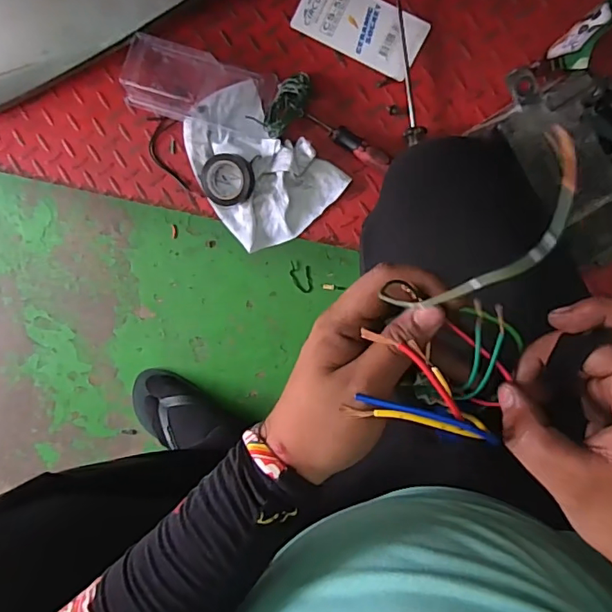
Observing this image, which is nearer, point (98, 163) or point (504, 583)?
point (504, 583)

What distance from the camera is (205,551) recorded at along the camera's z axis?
277 millimetres

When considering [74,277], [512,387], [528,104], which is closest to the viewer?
[512,387]

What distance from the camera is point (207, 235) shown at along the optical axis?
2.539ft

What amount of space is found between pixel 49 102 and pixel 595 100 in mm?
638

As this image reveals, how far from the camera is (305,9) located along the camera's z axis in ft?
1.92

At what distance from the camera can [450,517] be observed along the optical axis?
1.052 ft

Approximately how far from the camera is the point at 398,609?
263 millimetres

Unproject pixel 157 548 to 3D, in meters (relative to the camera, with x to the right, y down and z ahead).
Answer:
(-0.084, 0.138, 0.289)

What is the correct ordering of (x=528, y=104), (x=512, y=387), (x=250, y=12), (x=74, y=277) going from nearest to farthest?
(x=512, y=387)
(x=528, y=104)
(x=250, y=12)
(x=74, y=277)

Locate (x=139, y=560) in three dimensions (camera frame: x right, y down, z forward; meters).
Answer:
(-0.095, 0.146, 0.292)

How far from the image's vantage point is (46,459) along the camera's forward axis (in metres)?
0.85

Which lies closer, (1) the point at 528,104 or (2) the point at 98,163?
(1) the point at 528,104

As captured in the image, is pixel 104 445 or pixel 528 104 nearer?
pixel 528 104

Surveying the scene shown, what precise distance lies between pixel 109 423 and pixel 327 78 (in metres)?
0.62

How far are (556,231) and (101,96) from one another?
630mm

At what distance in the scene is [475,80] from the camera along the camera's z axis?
0.57 m

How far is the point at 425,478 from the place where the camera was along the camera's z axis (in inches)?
15.24

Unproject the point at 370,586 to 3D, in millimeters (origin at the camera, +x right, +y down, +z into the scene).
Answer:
(35, 154, 278)

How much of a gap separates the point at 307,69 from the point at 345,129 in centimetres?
8.8

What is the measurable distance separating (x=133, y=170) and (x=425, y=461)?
48.4cm

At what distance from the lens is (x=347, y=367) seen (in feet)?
0.89

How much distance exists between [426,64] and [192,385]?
551 mm
